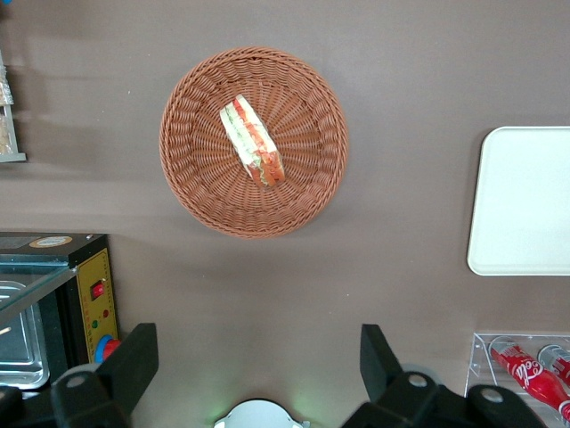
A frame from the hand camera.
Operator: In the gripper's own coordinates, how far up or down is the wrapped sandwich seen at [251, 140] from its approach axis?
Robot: 10.7 cm up
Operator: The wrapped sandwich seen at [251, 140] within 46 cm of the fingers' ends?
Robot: yes
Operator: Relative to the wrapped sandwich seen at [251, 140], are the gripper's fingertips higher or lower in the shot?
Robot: lower
